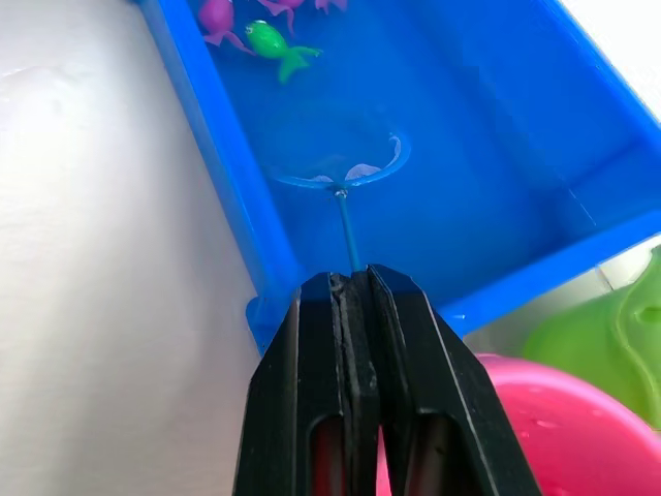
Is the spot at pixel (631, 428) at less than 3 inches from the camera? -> no
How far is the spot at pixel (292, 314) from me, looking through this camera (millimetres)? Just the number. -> 71
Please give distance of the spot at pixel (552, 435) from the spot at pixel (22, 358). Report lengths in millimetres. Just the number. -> 194
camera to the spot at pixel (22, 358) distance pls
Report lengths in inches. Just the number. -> 6.0
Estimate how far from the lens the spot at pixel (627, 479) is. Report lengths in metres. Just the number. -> 0.127
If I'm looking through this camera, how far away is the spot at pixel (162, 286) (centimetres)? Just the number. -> 17.3
